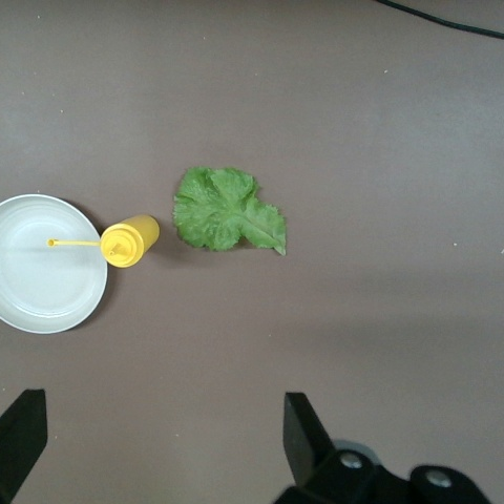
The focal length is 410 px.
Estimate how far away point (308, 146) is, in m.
0.542
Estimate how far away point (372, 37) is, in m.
0.516
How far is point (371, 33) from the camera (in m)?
0.515
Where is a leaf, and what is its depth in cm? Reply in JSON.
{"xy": [219, 210], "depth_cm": 54.9}
